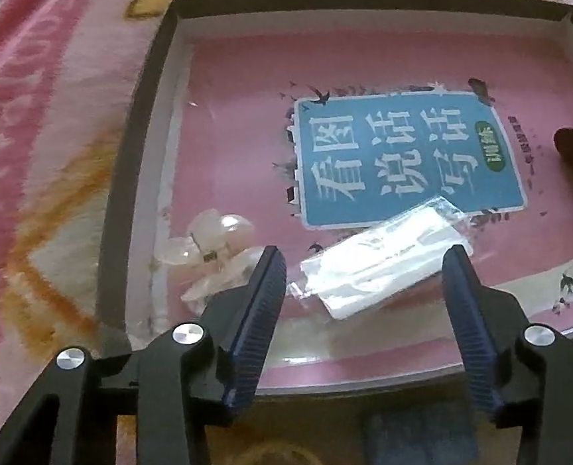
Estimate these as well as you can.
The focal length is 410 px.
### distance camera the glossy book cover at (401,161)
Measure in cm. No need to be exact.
I'd estimate 21 centimeters.

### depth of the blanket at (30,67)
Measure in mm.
The camera is 262 millimeters from the blanket at (30,67).

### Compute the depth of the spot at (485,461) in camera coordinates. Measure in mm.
Close to 146 millimeters.

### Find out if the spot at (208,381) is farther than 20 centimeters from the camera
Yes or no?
No.

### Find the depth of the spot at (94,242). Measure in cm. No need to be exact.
Estimated at 20 centimeters.

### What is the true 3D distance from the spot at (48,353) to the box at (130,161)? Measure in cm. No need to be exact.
About 11 centimeters.

